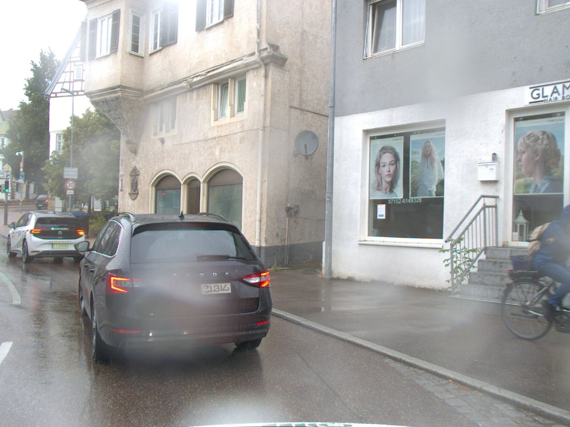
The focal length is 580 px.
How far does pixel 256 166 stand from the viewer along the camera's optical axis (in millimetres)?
15972

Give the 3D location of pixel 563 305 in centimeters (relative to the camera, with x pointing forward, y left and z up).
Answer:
(670, -322, -102)

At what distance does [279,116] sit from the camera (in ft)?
51.6

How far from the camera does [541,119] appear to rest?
33.4 feet

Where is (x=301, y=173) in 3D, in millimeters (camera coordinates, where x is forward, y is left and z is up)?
(16466, -472, 1108)

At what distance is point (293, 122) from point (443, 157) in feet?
18.5

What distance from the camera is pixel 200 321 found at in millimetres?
5115

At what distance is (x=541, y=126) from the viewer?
33.4ft

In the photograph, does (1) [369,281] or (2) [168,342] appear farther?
(1) [369,281]

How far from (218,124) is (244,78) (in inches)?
61.5

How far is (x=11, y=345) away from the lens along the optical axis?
6597 millimetres

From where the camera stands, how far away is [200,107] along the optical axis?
1843 centimetres

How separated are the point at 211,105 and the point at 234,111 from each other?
1.23m

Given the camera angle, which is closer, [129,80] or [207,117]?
[207,117]

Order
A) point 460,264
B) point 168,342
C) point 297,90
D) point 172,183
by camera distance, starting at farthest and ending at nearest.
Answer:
point 172,183 > point 297,90 > point 460,264 > point 168,342

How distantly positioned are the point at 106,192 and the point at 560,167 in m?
26.4

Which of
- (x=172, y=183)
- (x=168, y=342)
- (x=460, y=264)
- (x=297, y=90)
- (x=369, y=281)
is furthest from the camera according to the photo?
(x=172, y=183)

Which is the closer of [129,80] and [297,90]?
[297,90]

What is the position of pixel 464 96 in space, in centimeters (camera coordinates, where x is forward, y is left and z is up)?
(1106, -344, 215)

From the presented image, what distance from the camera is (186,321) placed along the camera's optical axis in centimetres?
507

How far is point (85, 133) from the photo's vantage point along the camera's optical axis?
131 ft

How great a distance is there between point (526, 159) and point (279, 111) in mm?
7204

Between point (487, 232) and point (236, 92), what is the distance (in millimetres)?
9215
